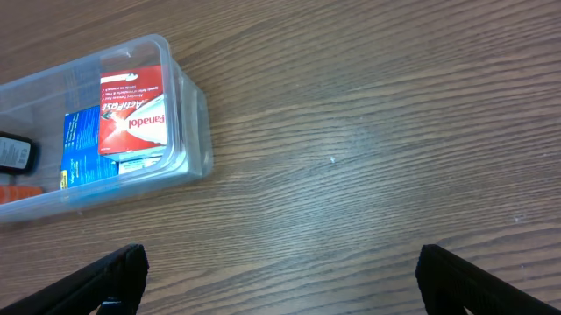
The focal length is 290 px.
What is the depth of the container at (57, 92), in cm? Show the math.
Actual span: about 15.7 cm
Opposite edges: (77, 60), (113, 199)
Apparent span = sqrt((113 - 77)^2 + (199 - 60)^2) = 144 px
Distance from the camera = focal length * actual span / apparent span = 290 * 15.7 / 144 = 31.6 cm
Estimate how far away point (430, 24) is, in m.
0.305
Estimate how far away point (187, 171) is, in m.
0.287
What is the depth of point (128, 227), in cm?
33.9
